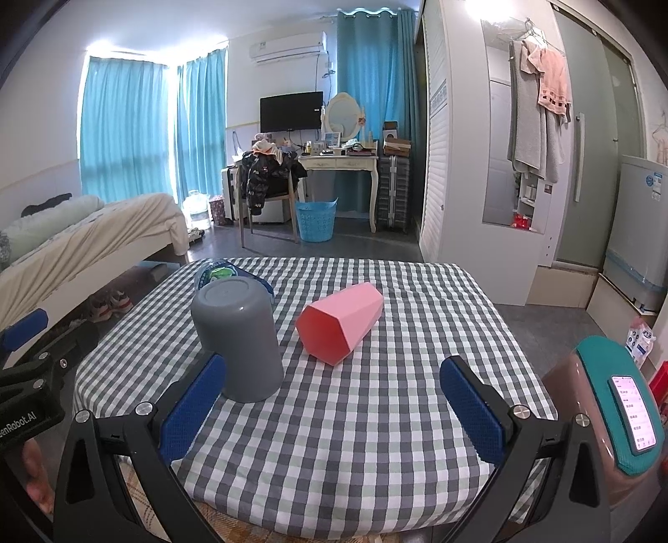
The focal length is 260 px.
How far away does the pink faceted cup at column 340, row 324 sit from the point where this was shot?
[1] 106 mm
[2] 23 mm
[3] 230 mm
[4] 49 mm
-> [3] 230 mm
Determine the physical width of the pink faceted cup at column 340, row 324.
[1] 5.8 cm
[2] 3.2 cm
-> [1] 5.8 cm
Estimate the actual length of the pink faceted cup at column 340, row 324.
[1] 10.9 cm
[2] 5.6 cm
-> [1] 10.9 cm
